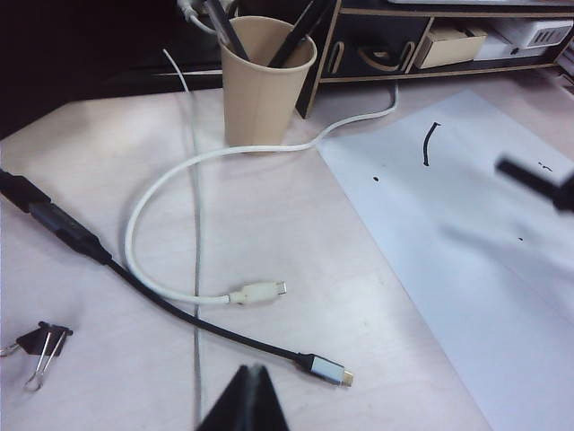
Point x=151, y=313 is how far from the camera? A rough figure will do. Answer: 26 centimetres
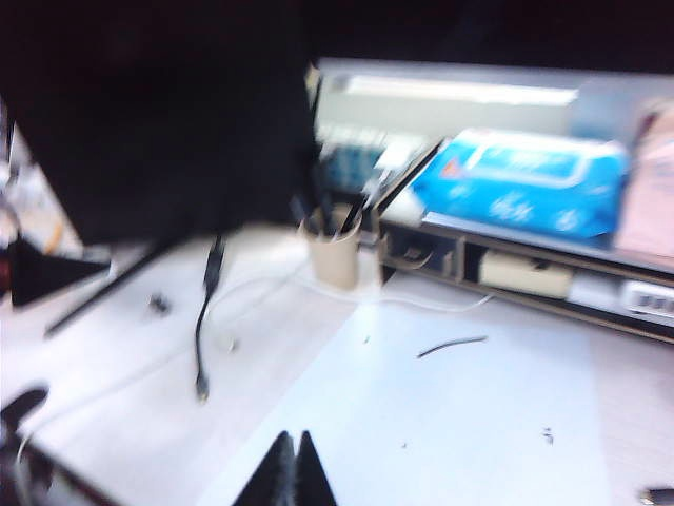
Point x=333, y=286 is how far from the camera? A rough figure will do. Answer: 62 centimetres
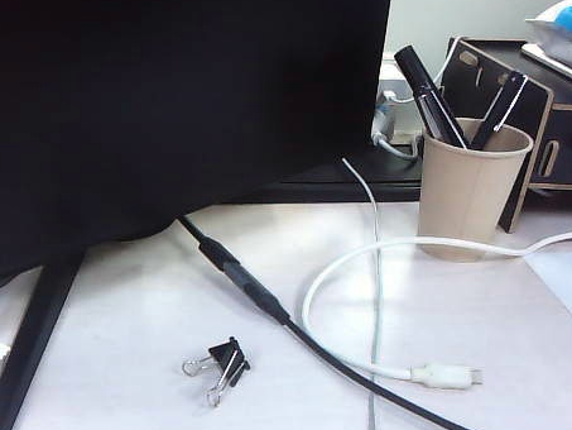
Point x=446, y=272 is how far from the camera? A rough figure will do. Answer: 43 centimetres
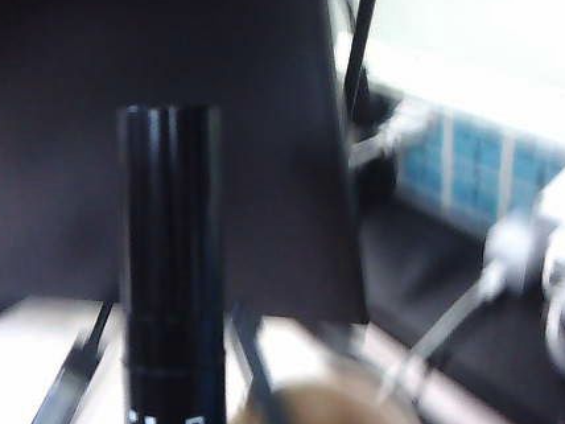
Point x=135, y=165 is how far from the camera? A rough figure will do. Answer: 8 centimetres
